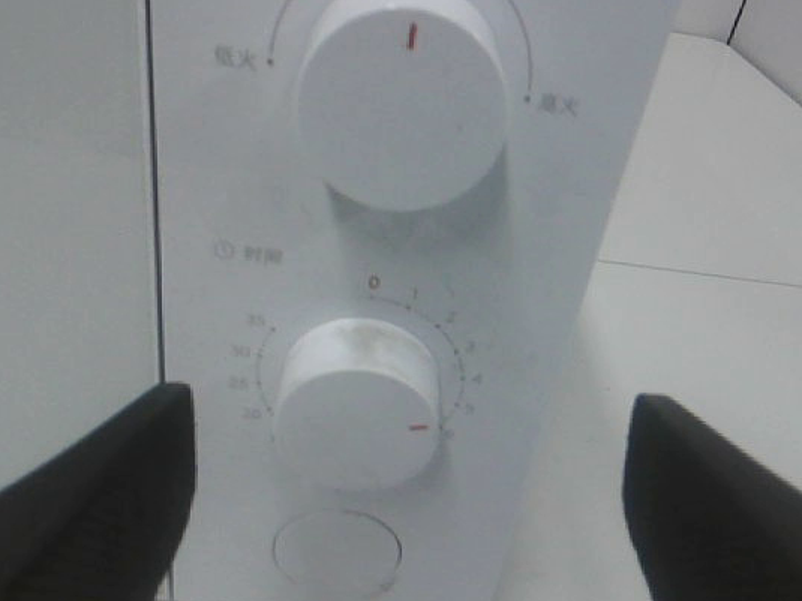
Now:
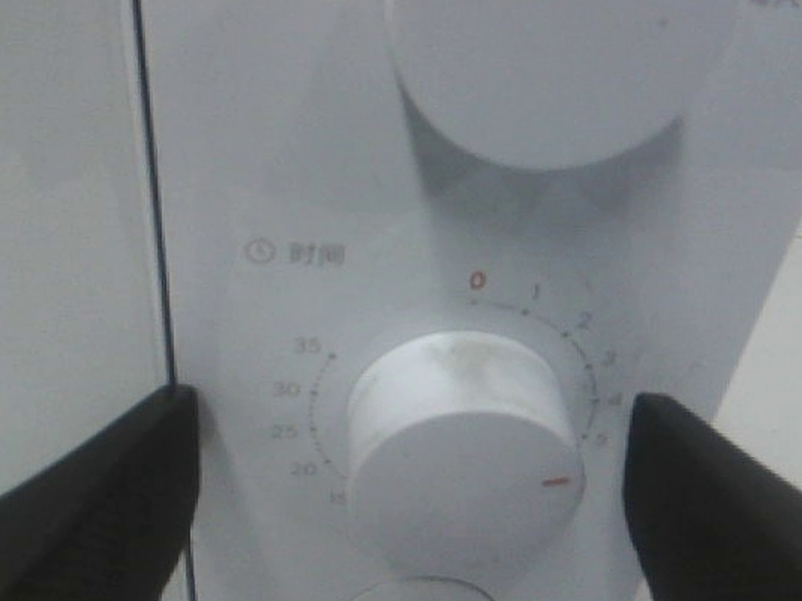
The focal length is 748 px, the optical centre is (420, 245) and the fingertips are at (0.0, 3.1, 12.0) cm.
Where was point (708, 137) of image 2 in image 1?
[525, 193]
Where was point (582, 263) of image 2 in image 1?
[446, 275]
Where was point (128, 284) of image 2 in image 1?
[134, 267]
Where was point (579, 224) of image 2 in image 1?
[442, 247]
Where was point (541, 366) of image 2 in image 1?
[420, 348]
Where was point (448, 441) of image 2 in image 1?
[341, 391]
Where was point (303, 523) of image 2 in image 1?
[250, 456]
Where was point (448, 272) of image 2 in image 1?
[354, 275]
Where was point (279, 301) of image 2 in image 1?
[236, 287]
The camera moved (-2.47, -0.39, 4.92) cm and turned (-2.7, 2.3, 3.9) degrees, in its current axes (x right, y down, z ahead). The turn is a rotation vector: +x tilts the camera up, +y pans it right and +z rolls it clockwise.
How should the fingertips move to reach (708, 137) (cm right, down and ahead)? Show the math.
In image 1: (525, 193)
Lens distortion: small
With the camera's turn undone = (525, 193) rotated by (2.7, -2.3, -3.9) degrees = (490, 152)
Parallax in x = 490 - 708 = -218 px
Pixels from centre = 490 - 420 = 70 px
Depth = (focal length * move right - pixels from centre * move ahead) / parallax = (748 * (-2.47) - 70 * 4.92) / (-218) = (-1847.56 - 344.4) / (-218) = -2191.96 / (-218) = 10.1 cm
Right of the camera = (x - centre x) * depth / focal length = (708 - 420) * 10.1 / 748 = 3.9 cm
Down from the camera = (y - centre y) * depth / focal length = (137 - 245) * 10.1 / 748 = -1.5 cm
Offset = (right, down, depth) - fingertips = (3.9, -1.5, 10.1) - (0.0, 3.1, 12.0) = (3.9, -4.6, -1.9) cm
Between the fingers? no
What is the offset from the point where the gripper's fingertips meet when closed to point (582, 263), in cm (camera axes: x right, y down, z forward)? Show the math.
In image 1: (446, 275)
Lens distortion: small
With the camera's turn undone = (446, 275) rotated by (2.7, -2.3, -3.9) degrees = (417, 239)
Parallax in x = 417 - 582 = -165 px
Pixels from centre = 417 - 420 = -3 px
Depth = (focal length * move right - pixels from centre * move ahead) / parallax = (748 * (-2.47) - (-3) * 4.92) / (-165) = (-1847.56 - (-14.76)) / (-165) = -1832.8 / (-165) = 11.1 cm
Right of the camera = (x - centre x) * depth / focal length = (582 - 420) * 11.1 / 748 = 2.4 cm
Down from the camera = (y - centre y) * depth / focal length = (263 - 245) * 11.1 / 748 = 0.3 cm
Offset = (right, down, depth) - fingertips = (2.4, 0.3, 11.1) - (0.0, 3.1, 12.0) = (2.4, -2.8, -0.9) cm
Between the fingers? no
